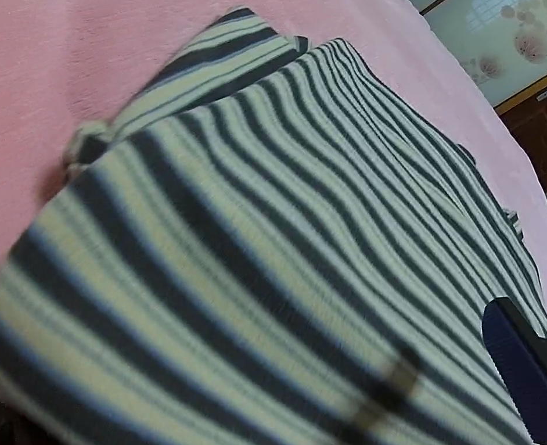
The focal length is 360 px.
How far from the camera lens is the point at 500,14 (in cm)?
138.3

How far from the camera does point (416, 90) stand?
0.30 m

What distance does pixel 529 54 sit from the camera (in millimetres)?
1428

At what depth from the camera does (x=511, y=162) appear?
0.67m

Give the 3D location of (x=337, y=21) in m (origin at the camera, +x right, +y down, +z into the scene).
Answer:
(0.043, -0.153, 0.241)

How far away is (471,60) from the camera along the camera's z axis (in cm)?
161.0

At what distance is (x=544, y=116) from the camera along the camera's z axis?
80.33 inches

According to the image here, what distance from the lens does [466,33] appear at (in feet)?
5.04

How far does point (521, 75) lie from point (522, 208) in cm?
160.9

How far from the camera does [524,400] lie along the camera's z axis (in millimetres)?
74

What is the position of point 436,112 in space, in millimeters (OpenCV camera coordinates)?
(159, -110, 318)

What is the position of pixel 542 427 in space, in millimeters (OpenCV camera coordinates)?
(67, 57, 63)

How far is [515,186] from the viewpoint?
21.24 inches
